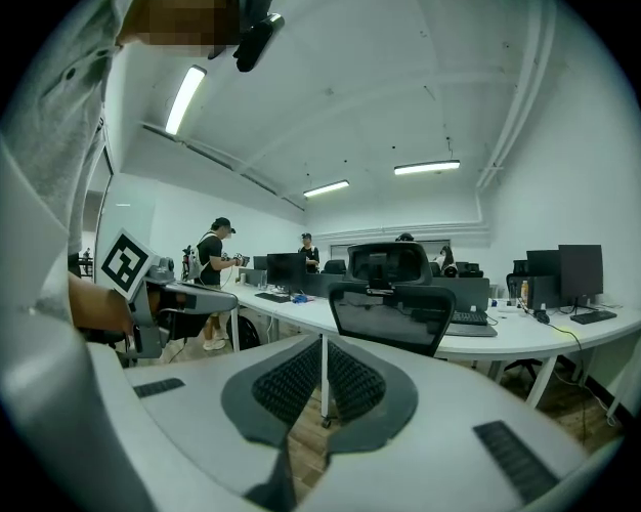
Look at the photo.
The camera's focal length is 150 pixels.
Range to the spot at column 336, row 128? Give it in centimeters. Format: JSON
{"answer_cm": 232}
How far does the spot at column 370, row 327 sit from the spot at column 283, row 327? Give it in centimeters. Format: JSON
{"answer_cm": 227}
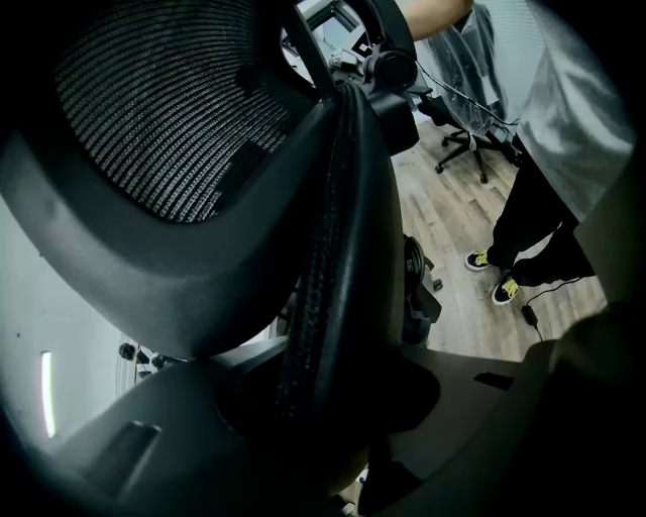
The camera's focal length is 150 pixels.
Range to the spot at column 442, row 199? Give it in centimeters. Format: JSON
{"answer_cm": 93}
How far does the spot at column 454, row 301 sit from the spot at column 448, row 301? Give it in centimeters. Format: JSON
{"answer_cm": 4}
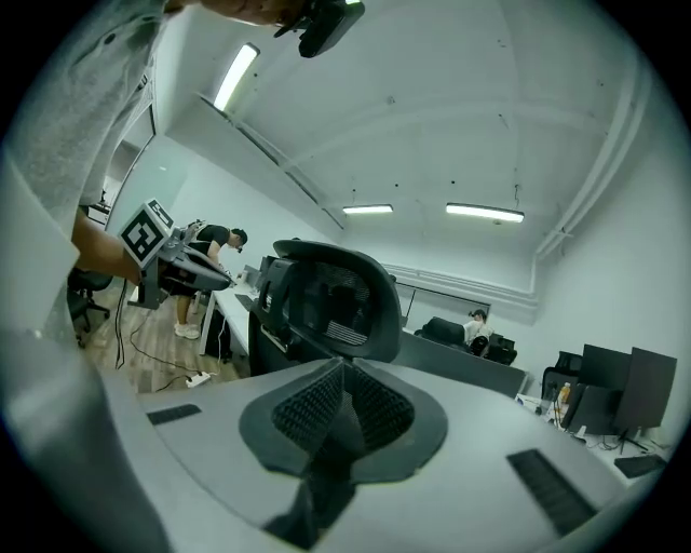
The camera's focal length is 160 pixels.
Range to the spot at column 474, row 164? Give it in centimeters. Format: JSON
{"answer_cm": 182}
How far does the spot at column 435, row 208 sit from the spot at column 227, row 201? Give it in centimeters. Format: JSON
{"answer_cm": 434}
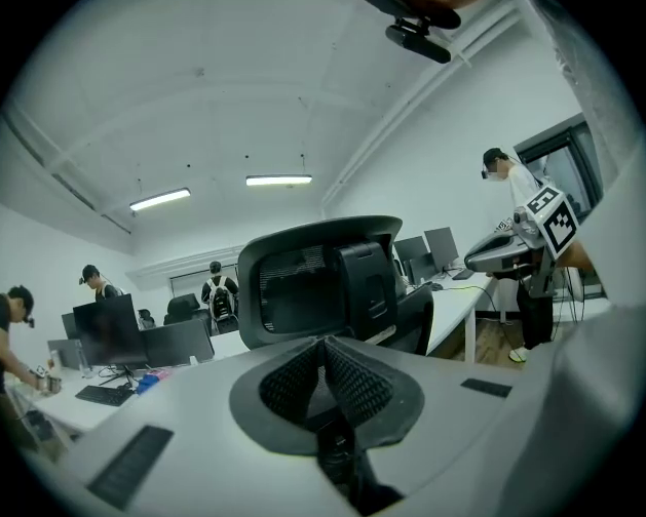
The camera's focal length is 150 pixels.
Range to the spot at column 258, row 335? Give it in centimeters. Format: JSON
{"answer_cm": 21}
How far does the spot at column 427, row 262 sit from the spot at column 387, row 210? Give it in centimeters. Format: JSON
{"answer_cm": 152}
